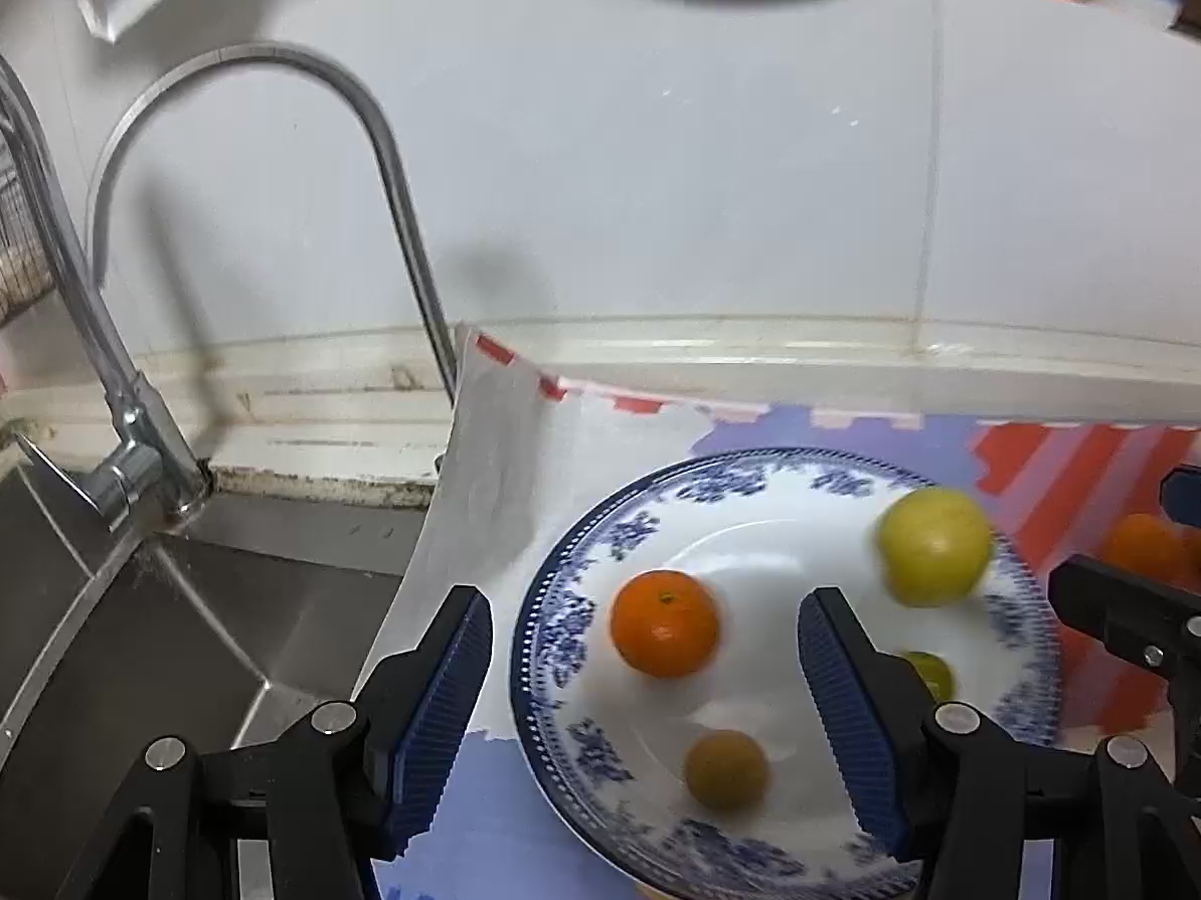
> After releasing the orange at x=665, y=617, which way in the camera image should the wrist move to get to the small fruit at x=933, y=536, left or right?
Right
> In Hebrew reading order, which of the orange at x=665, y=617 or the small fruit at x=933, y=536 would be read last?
The orange
